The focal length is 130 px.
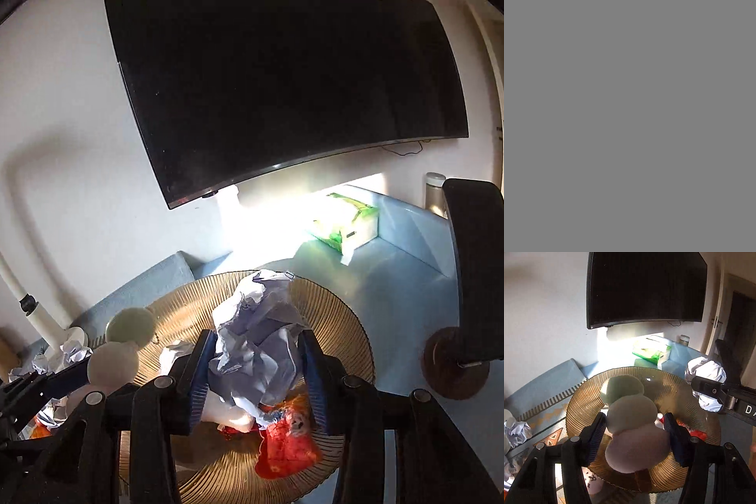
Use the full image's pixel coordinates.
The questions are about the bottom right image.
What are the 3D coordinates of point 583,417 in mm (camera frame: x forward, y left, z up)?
(202, 83, -68)

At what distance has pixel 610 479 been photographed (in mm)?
105

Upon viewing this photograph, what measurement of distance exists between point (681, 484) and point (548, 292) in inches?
18.52

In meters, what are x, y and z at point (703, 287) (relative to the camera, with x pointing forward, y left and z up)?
(0.623, -0.531, 0.680)

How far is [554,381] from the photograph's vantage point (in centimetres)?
32.5

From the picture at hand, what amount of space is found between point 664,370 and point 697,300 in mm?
604

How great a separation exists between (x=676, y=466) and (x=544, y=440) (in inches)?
10.17

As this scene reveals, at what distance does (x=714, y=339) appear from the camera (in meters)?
1.371

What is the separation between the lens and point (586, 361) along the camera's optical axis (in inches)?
16.64

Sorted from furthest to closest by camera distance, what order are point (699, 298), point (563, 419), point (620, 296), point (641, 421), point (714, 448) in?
1. point (699, 298)
2. point (620, 296)
3. point (563, 419)
4. point (641, 421)
5. point (714, 448)

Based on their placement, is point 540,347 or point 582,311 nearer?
point 540,347

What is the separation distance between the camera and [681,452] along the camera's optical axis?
6.5 centimetres

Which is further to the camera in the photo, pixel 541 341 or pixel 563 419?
pixel 541 341

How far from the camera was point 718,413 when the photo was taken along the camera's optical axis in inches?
10.88

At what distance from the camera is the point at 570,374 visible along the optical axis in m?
0.356

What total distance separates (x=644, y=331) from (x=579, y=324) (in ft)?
1.073

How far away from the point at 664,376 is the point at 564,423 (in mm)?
261

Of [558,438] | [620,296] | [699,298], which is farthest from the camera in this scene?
[699,298]

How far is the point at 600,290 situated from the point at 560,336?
0.177 metres

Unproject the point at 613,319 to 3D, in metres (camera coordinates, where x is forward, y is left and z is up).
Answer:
(0.299, 0.044, 0.154)

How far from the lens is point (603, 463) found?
0.455 ft

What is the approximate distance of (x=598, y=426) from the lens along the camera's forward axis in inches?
3.72

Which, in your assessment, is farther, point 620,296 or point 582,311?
point 582,311
